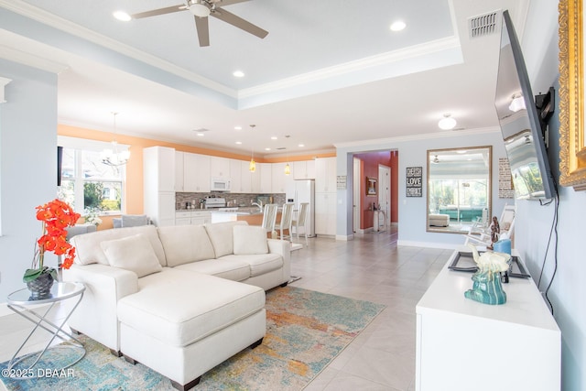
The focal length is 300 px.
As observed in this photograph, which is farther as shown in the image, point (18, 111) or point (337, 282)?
point (337, 282)

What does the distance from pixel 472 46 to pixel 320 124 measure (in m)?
3.13

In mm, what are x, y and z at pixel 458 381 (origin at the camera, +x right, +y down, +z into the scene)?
(627, 705, 1152)

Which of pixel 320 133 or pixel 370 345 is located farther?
pixel 320 133

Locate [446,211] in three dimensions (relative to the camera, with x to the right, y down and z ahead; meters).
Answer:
(3.36, 0.36, 6.65)

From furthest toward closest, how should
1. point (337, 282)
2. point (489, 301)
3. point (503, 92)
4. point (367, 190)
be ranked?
point (367, 190)
point (337, 282)
point (503, 92)
point (489, 301)

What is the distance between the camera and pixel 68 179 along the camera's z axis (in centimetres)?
574

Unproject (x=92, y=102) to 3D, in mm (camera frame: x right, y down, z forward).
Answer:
(-2931, -1368, 4449)

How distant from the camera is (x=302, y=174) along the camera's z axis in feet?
30.2

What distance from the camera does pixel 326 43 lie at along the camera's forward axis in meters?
3.22

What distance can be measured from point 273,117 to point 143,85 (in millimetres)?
2086

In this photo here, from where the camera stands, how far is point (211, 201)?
8203mm

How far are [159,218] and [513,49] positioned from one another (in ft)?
21.9

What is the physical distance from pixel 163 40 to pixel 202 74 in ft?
2.84

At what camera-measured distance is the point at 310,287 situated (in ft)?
12.6

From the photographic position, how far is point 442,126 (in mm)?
4832

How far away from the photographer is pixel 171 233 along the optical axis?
3303 mm

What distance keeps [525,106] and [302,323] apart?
7.67ft

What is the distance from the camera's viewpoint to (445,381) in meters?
1.17

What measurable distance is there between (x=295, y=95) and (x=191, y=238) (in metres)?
2.31

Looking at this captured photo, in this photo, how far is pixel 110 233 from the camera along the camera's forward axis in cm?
280

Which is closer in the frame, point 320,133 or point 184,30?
point 184,30

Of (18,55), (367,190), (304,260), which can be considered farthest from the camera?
(367,190)
